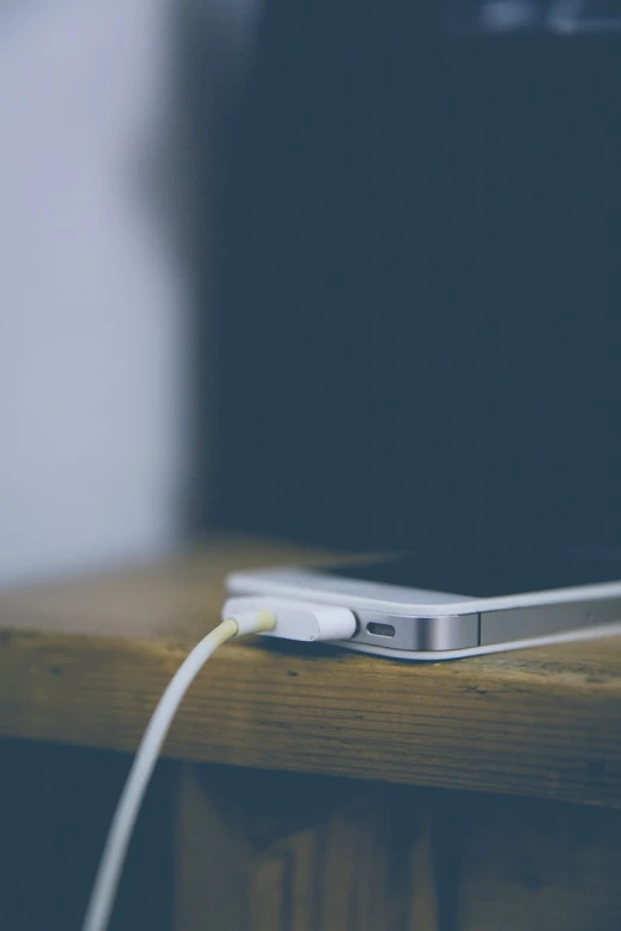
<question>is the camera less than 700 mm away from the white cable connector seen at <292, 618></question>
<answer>Yes.</answer>
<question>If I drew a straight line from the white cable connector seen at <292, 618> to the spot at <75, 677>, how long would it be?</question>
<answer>48 mm</answer>
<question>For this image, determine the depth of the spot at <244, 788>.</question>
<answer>291 mm from the camera.</answer>
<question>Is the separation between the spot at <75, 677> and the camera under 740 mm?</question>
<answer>Yes.</answer>
